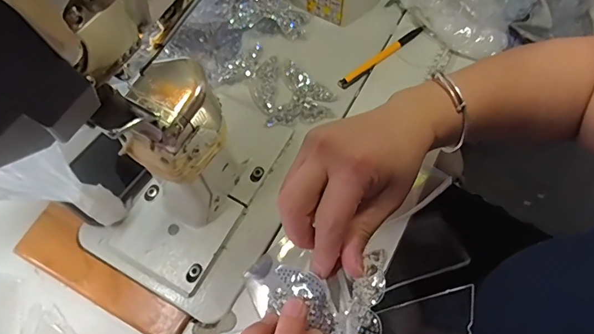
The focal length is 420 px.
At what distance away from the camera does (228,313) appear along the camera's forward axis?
416 mm

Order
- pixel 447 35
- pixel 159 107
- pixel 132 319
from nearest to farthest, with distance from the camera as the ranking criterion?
1. pixel 159 107
2. pixel 132 319
3. pixel 447 35

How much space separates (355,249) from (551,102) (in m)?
0.209

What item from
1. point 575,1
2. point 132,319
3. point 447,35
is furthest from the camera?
point 575,1

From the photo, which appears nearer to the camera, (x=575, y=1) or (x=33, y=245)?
(x=33, y=245)

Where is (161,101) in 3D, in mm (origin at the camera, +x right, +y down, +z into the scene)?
(-92, -46, 292)

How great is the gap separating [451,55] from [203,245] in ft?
1.167

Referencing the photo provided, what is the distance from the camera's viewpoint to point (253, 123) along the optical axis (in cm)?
47.3

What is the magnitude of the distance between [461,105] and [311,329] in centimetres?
18.0

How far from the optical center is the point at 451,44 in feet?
1.599

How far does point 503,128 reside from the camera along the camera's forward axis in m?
0.355

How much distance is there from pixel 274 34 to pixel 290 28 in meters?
0.022

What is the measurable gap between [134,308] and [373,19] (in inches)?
16.48

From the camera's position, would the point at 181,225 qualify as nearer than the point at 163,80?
No

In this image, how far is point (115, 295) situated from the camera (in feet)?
1.406

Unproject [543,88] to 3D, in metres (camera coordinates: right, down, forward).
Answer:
(0.199, -0.064, 0.323)

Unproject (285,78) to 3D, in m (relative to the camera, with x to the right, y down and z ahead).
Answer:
(-0.013, -0.107, 0.496)

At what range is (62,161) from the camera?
383mm

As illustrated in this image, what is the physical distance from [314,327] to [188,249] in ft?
0.695

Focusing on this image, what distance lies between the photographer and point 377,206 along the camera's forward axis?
0.266 metres

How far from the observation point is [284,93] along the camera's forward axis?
19.14 inches

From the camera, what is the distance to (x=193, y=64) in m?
0.306

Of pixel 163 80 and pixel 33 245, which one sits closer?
pixel 163 80
